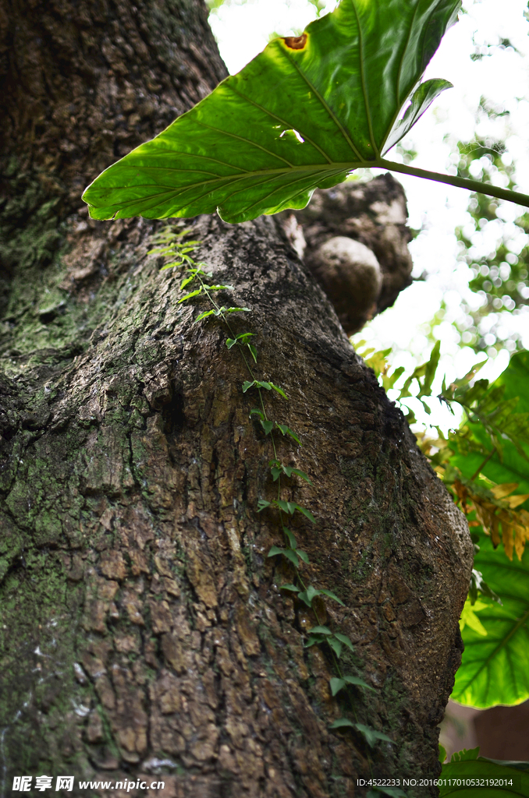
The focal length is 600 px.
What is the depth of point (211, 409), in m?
0.72
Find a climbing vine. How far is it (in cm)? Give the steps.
Position in the image: (280, 472)
Opposite edges: (185, 229), (372, 743)
Size in the image = √((372 - 185)² + (743 - 229)²) = 547 px
Physical size ≈ 65.0 cm
Depth = focal length · physical size / size in the image = 600 · 65.0 / 547 = 71.3 cm
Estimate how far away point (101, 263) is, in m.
1.00
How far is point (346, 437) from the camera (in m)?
0.75
